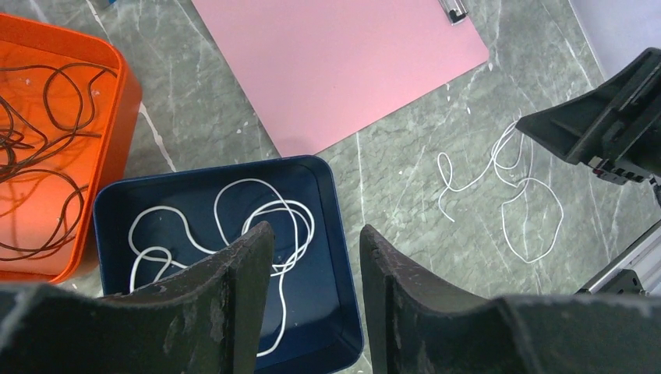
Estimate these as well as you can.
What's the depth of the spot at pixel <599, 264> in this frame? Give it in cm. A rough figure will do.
Roughly 46cm from the viewpoint.
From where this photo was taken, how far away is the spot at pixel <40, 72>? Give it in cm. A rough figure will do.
It's about 28cm away.
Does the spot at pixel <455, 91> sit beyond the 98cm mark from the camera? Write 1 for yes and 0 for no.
0
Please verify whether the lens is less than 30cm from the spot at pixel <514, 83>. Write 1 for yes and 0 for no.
0
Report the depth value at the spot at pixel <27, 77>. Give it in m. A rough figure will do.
Depth: 0.28m.
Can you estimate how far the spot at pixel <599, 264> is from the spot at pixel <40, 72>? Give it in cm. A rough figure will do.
Around 67cm.
